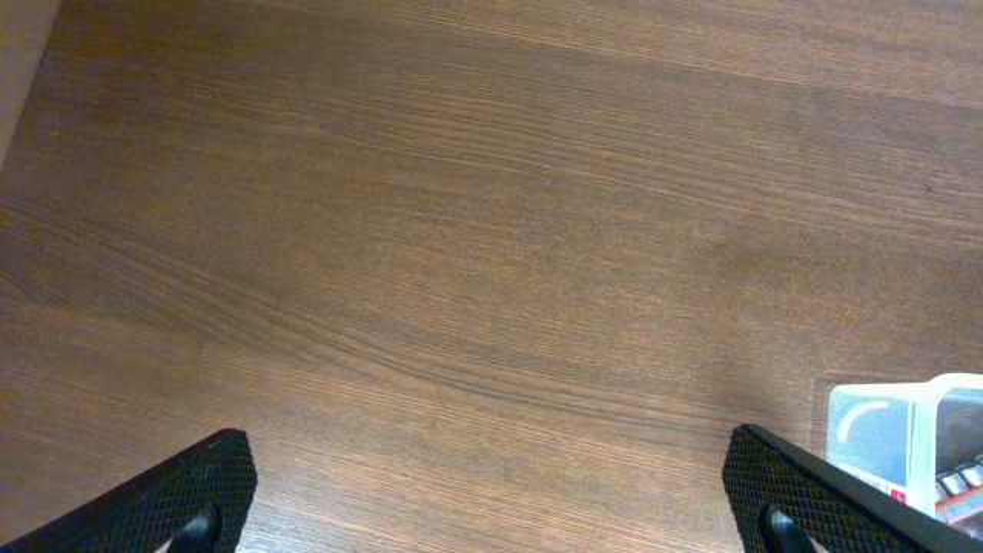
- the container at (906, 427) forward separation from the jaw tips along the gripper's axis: 175 mm
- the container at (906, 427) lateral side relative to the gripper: right
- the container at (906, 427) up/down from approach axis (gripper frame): down by 156 mm
